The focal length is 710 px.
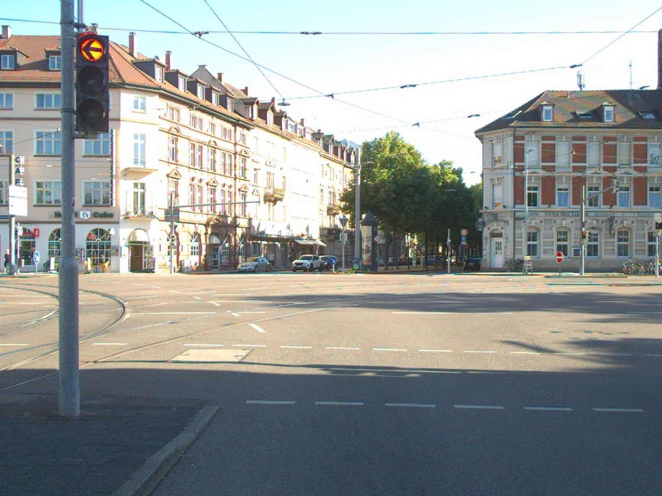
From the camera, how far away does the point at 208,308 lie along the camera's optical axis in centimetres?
1739

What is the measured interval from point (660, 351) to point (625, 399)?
401 centimetres

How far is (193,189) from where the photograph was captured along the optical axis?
6622cm

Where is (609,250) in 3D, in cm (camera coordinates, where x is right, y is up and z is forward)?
(2262, -18, 5705)

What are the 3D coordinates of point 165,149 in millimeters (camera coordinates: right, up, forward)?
(-13909, 7869, 60827)

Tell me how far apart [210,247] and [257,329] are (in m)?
57.9

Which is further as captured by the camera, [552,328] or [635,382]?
[552,328]

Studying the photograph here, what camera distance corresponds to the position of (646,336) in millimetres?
12627

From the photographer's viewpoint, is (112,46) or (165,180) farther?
(165,180)

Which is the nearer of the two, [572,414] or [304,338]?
[572,414]

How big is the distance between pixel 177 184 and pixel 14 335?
5168 cm

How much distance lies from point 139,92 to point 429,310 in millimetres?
47033

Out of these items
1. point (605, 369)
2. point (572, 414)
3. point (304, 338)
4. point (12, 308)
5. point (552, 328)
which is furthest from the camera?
point (12, 308)

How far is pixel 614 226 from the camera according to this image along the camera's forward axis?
56.9m

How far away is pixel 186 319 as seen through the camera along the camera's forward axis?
48.4 feet

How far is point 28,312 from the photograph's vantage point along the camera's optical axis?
1663 centimetres

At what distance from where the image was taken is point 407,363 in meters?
9.48

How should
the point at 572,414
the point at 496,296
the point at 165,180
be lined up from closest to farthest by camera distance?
the point at 572,414 → the point at 496,296 → the point at 165,180

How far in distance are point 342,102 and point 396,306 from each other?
18.7ft

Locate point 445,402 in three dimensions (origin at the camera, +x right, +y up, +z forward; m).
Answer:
(1.16, -1.49, 7.16)

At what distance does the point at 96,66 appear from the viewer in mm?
6161

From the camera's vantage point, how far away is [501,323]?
47.7 feet

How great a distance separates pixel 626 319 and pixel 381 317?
17.8ft
